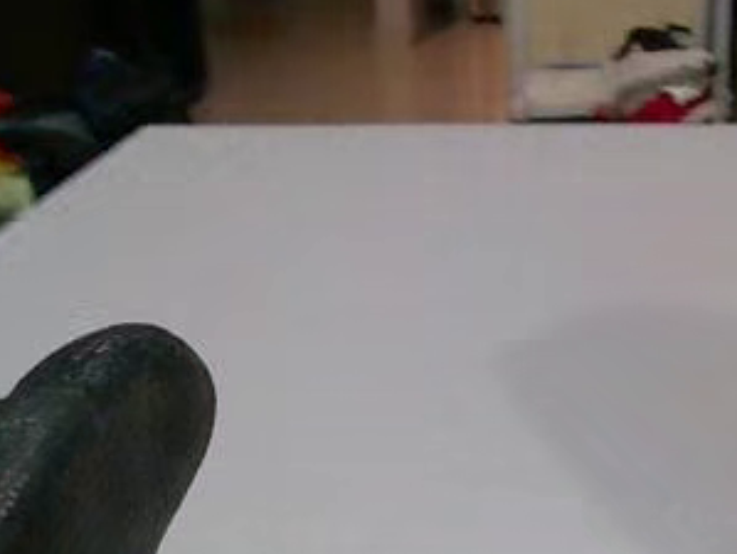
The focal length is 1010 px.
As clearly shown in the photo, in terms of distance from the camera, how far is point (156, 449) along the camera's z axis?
0.302 ft

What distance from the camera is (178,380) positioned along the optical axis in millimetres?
100

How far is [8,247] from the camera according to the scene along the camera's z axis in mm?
593

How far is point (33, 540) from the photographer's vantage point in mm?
68

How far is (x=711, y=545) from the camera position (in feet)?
1.000

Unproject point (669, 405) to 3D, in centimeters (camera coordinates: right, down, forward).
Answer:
(11.3, 4.8, 37.2)

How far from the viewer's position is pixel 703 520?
31.5 centimetres

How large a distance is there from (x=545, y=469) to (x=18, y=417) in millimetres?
288

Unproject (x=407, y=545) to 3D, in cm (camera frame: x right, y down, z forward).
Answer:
(1.3, 8.6, 32.2)

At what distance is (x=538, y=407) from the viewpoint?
381 millimetres

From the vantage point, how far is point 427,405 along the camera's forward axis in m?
0.391

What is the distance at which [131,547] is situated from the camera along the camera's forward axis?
0.086 meters

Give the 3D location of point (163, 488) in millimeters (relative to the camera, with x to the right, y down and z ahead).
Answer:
(-19, 20, 95)
